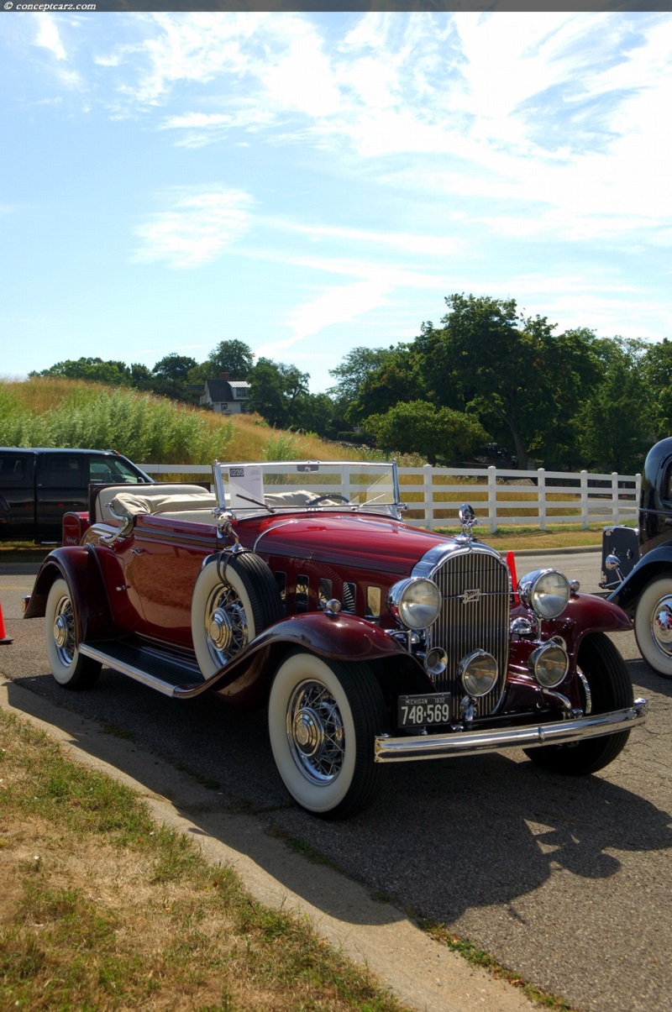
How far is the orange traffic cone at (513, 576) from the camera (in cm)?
623.4
